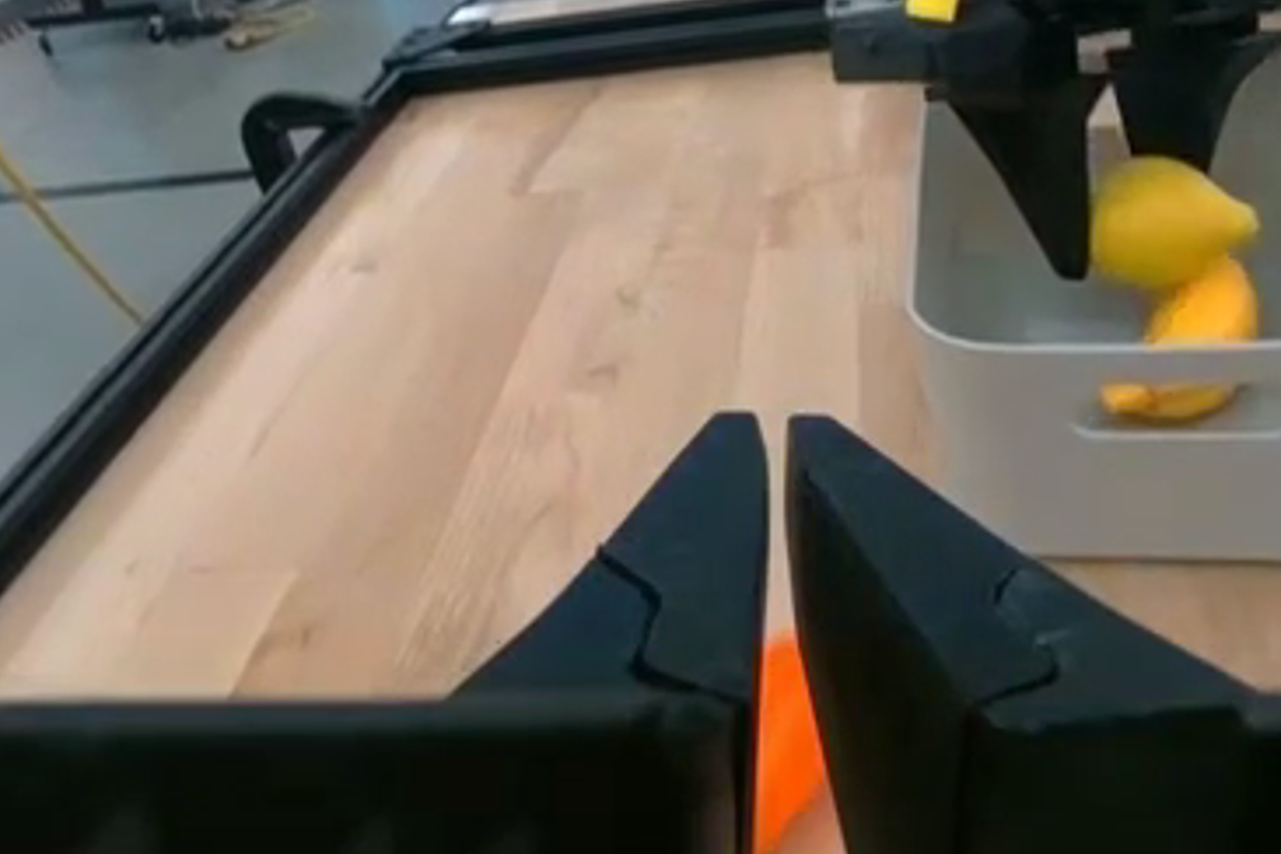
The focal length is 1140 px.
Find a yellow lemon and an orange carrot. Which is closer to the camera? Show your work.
Yellow lemon: pixel (1170, 225), depth ~ 35.4 cm
Orange carrot: pixel (789, 750), depth ~ 28.2 cm
Compare the depths: 28.2 < 35.4
Answer: orange carrot
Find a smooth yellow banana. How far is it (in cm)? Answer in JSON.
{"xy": [1209, 313], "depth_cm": 35.4}
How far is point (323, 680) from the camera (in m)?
0.337
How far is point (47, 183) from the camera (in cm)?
301.7
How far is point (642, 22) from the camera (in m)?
0.747
